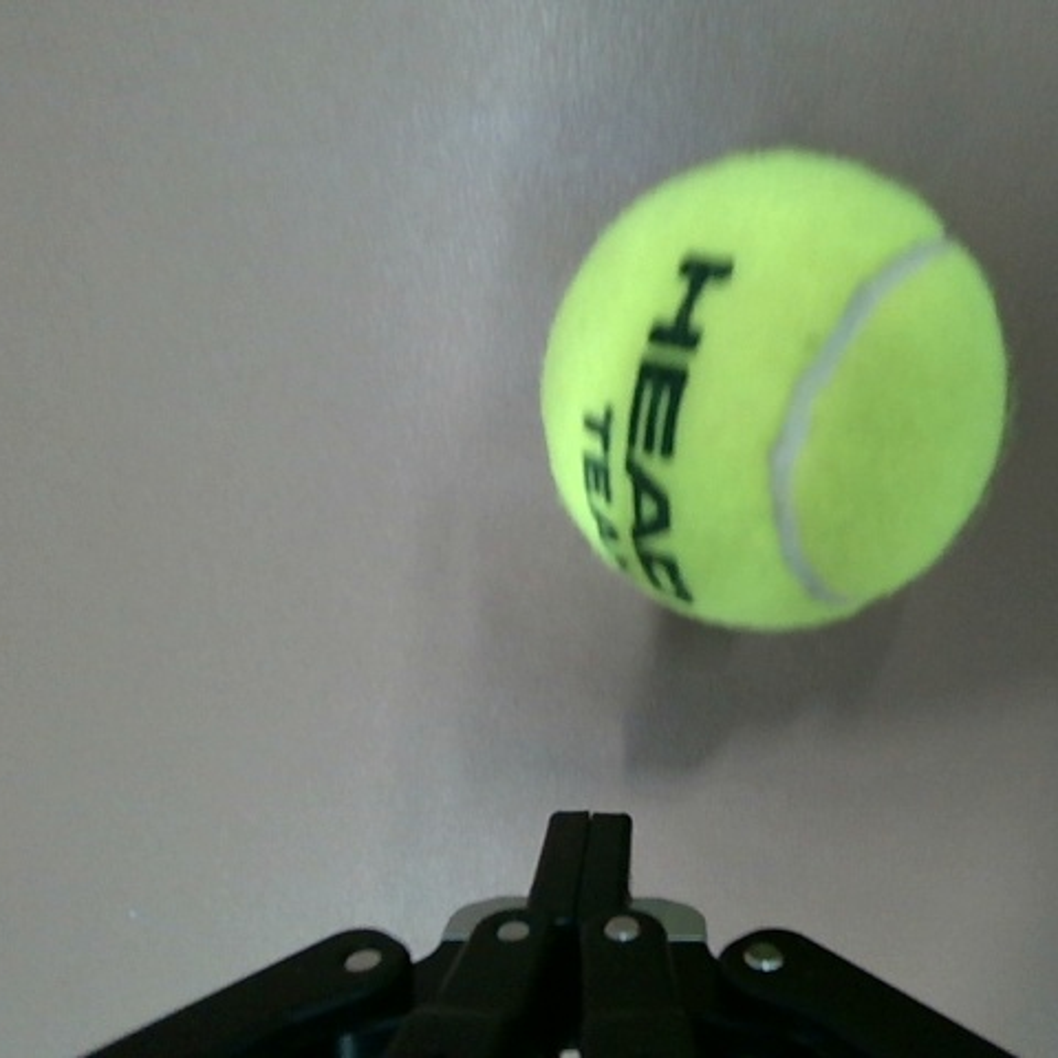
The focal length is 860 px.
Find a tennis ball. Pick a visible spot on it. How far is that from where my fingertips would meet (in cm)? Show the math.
Where the fingertips would meet: at (588, 861), depth ≈ 16.4 cm
Tennis ball: at (779, 389), depth ≈ 11.1 cm
Ahead = object depth - fingertip depth = 11.1 - 16.4 = -5.3 cm
Right of the fingertips ≈ 2.8 cm
Down from the fingertips ≈ -8.2 cm
Total distance = sqrt(ahead^2 + right^2 + down^2) = sqrt((-5.3)^2 + 2.8^2 + (-8.2)^2) = 10.2 cm
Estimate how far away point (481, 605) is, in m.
0.169
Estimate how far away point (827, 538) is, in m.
0.119
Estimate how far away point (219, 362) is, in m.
0.157
